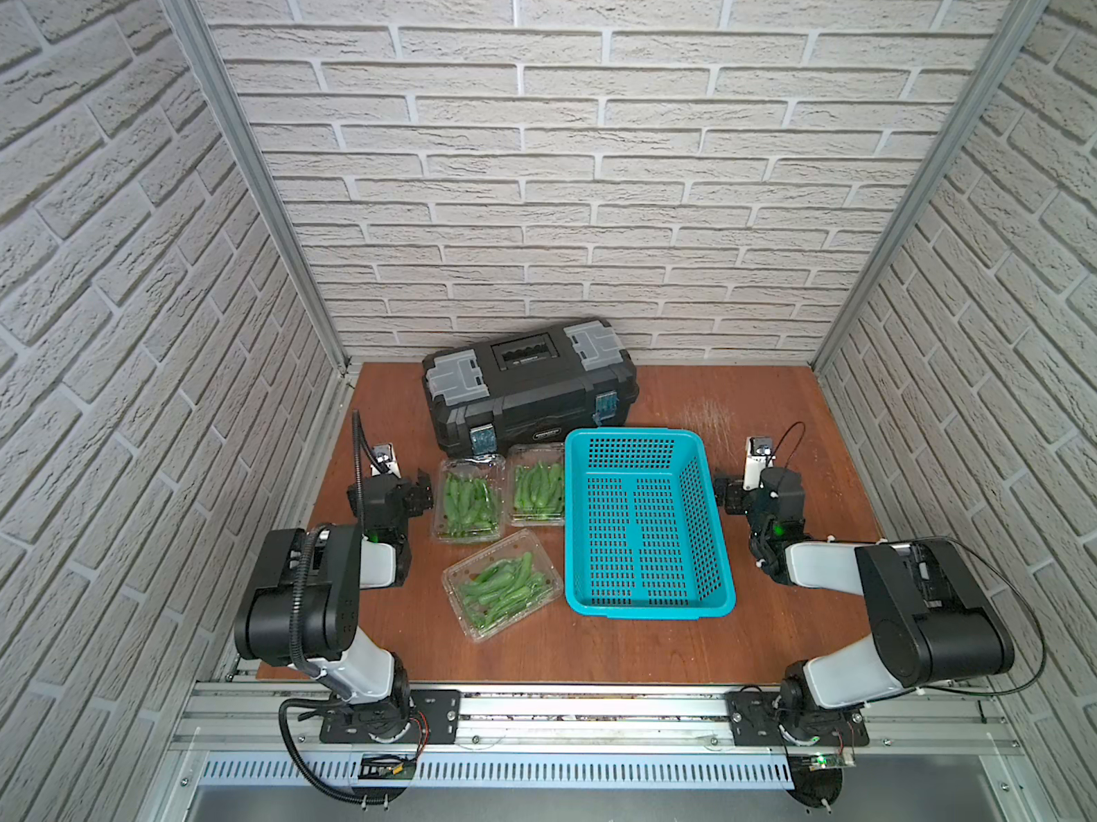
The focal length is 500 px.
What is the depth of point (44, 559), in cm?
54.0
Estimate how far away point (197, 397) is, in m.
0.770
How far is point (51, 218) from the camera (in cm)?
53.8
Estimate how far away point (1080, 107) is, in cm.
64.5
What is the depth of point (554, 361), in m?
0.996
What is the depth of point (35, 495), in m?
0.528
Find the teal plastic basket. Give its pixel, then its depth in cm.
(644, 531), 94.9 cm
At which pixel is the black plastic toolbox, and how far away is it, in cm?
(535, 388), 95.6 cm
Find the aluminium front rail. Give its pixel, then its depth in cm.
(277, 724), 69.1 cm
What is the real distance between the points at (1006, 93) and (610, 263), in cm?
66.6
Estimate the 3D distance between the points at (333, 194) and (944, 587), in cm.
109.5
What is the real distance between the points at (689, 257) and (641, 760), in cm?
90.9
